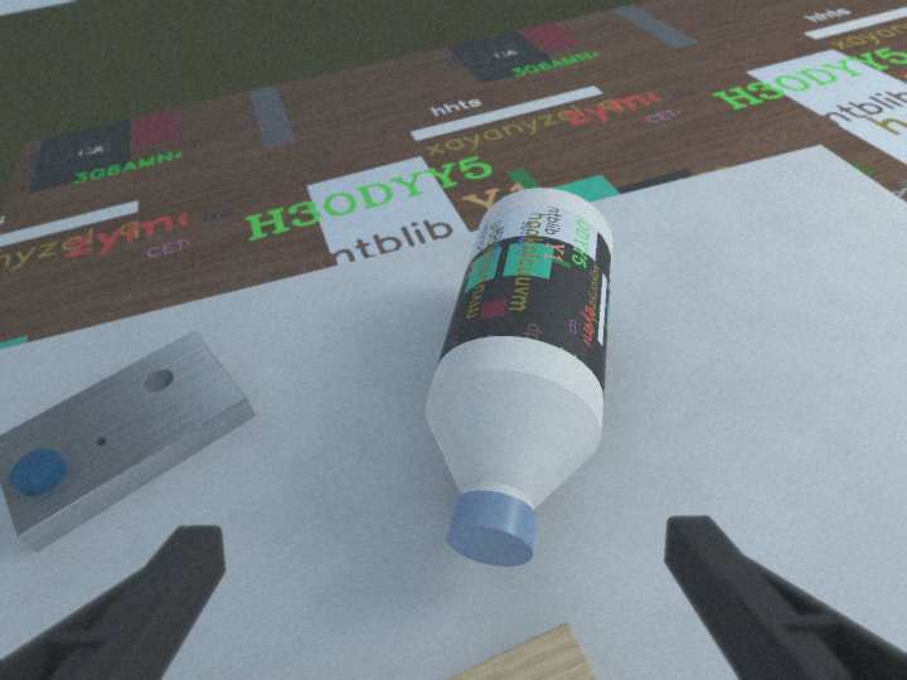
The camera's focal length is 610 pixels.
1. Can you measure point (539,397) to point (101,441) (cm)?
20.6 cm
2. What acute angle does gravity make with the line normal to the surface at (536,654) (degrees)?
0 deg
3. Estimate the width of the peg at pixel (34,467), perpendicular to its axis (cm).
2.0 cm
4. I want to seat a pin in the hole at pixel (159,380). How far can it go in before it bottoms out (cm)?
0.8 cm
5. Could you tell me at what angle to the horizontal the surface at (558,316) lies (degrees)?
24 deg
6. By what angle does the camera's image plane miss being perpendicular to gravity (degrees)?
43 deg
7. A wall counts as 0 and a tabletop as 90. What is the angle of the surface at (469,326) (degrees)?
55 deg
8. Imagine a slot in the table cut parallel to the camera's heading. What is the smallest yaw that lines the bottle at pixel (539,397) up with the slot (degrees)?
17 deg
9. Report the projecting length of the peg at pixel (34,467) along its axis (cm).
0.7 cm
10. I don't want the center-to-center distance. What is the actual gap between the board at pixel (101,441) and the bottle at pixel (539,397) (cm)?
9.5 cm
